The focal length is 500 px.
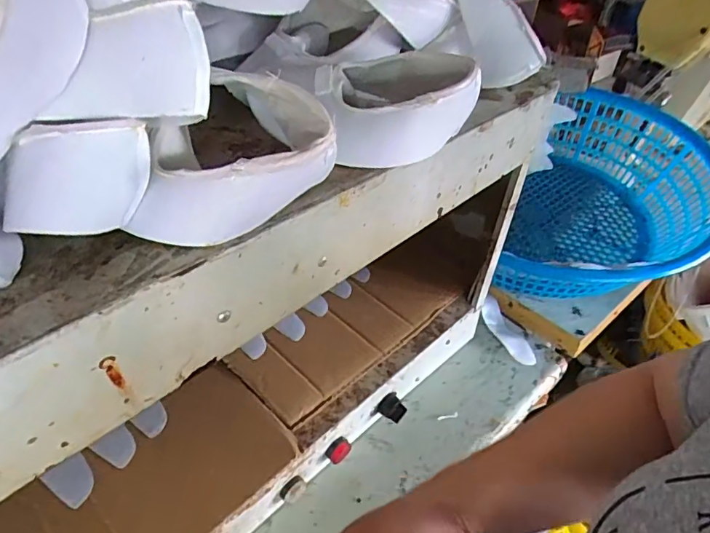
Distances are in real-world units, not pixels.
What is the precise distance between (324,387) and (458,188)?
27.2 centimetres

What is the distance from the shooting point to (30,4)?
19.6 centimetres

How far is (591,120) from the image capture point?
3.307 ft

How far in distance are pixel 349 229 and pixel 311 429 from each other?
26.4 centimetres

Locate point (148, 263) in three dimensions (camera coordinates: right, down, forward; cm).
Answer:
(-10.8, -0.1, 25.9)

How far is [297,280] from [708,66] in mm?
1228

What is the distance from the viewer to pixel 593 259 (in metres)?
0.826

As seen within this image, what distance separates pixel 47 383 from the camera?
22.7 centimetres

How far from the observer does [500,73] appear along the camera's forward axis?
0.432m

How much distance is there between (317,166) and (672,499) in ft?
0.757

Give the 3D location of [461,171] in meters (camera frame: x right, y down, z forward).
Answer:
(0.093, -0.083, 0.435)

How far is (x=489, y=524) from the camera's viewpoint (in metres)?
0.356

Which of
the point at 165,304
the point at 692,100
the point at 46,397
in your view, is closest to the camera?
the point at 46,397

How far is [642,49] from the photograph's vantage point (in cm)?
97.8

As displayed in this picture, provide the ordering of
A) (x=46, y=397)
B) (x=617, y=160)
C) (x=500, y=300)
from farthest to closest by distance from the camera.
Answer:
(x=617, y=160)
(x=500, y=300)
(x=46, y=397)

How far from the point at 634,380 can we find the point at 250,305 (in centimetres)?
28.8

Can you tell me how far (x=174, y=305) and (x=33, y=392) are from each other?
0.074 meters

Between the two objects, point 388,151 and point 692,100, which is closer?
point 388,151

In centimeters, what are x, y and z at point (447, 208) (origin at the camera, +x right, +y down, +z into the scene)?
(8.4, -5.3, 45.1)

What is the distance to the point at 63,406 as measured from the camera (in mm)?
240

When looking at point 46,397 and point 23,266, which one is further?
point 23,266

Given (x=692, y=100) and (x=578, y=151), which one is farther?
(x=692, y=100)

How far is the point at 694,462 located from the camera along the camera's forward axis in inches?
9.15
